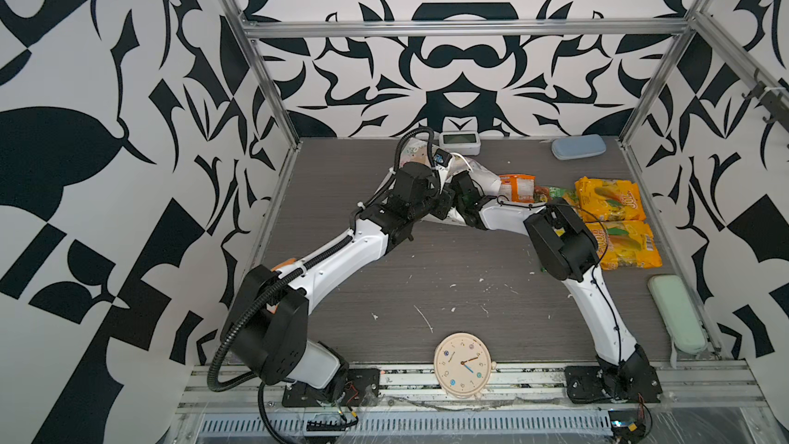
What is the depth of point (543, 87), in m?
1.13
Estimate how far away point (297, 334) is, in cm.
45.2
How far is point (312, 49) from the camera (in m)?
1.02
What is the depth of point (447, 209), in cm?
75.2
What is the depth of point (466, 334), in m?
0.79
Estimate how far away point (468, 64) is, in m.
1.06
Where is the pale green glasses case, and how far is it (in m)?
(684, 322), 0.813 m
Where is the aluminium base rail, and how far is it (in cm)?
(696, 397), 73.8 cm
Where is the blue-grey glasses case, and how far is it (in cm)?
(563, 148), 117.5 cm
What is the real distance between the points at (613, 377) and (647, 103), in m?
0.84
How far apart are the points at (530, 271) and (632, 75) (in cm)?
68.8
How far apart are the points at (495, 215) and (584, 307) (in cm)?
24.6
